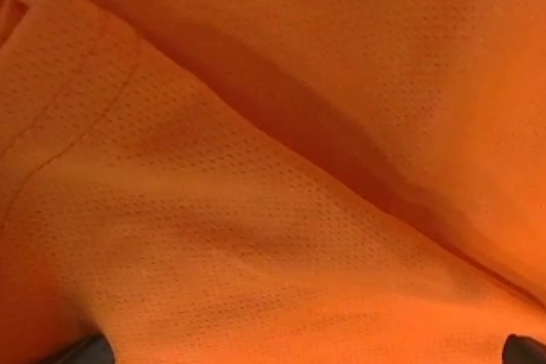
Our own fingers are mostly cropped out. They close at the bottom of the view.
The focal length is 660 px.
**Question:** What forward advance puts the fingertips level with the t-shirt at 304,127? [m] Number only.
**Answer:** 0.025

